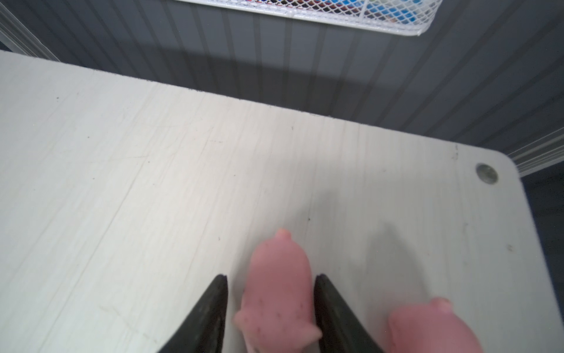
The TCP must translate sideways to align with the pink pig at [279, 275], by 0.4cm right.
